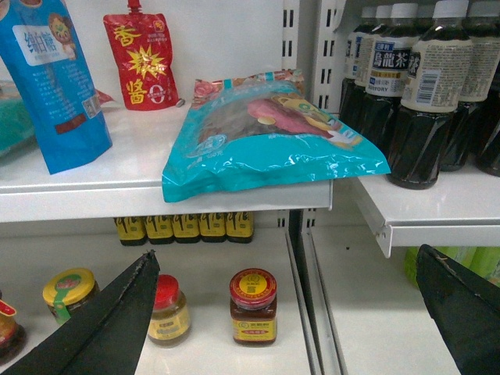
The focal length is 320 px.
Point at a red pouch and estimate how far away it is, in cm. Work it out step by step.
Position in the image: (137, 35)
Endpoints: (115, 62), (171, 47)
Apparent size = √((171 - 115)² + (62 - 47)²) = 58 px
Real size ≈ 9.5 cm
Depth = focal length · real size / apparent size = 320 · 9.5 / 58 = 52.4 cm
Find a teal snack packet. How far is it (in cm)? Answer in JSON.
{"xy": [41, 50], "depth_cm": 30.0}
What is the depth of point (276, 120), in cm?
33.7
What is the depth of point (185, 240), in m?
0.714
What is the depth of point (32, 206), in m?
0.315
